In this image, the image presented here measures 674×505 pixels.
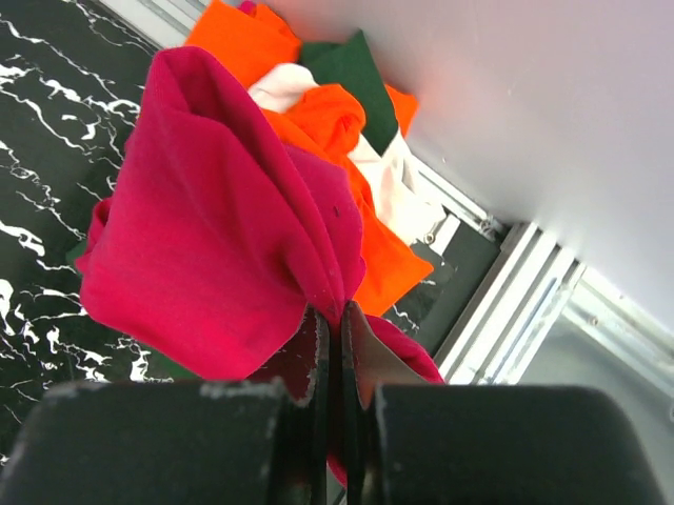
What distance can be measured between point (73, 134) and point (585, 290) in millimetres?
547

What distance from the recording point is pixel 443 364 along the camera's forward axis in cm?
43.9

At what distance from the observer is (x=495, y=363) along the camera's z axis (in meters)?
0.449

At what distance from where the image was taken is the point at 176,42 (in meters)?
0.374

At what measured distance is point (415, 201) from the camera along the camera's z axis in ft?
1.059

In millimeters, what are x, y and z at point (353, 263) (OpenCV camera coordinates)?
(4, 2, 143)

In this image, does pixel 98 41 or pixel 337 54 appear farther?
pixel 98 41

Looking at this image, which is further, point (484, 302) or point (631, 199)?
point (484, 302)

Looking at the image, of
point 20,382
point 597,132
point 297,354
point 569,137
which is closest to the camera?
point 297,354

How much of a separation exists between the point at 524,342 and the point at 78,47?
1.724 ft

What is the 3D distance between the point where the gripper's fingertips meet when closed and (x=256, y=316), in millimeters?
33

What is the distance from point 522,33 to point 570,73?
0.038m

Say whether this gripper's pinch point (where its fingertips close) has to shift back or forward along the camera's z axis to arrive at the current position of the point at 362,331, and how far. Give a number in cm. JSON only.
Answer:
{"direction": "back", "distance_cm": 3.8}

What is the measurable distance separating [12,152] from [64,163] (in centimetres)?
4.1

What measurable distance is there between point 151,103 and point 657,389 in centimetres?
61.0

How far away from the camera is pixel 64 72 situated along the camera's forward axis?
356mm

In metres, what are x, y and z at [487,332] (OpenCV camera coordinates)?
(0.158, 0.082, 0.446)

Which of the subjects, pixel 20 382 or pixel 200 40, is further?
pixel 20 382

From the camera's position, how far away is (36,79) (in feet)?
1.156

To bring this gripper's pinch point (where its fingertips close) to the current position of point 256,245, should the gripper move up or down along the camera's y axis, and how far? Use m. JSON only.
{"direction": "up", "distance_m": 0.023}

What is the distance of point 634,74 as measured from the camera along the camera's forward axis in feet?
0.724

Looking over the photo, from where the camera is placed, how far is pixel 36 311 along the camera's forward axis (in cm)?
35.9

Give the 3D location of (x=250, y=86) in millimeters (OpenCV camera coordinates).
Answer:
(-75, -140, 338)

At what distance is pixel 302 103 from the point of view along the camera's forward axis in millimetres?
274

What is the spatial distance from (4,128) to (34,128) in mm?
22

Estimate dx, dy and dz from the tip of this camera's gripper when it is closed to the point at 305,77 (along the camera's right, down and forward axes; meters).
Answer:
(-0.023, -0.147, 0.142)

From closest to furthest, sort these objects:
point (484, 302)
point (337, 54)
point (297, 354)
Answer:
1. point (297, 354)
2. point (337, 54)
3. point (484, 302)
